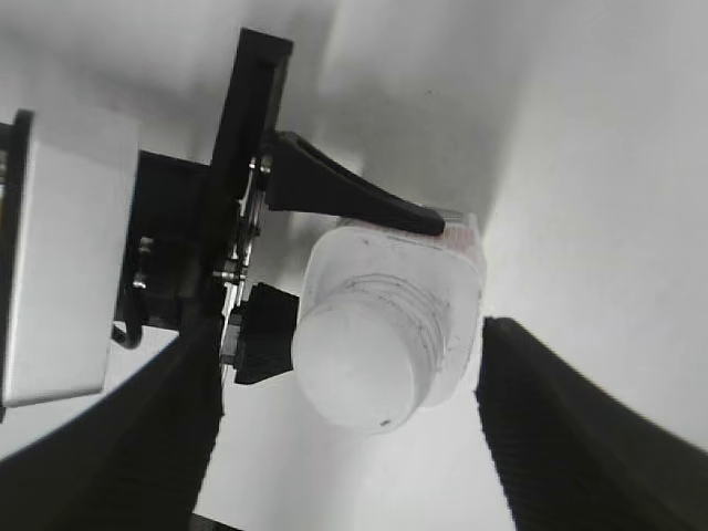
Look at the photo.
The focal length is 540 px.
### I'm teleoperating. How do I nudge the gripper in its own frame to get to the cap at (361, 360) (cm)? Number only. Use signs: + is right and down and forward.
[+0.3, +1.5, +2.0]

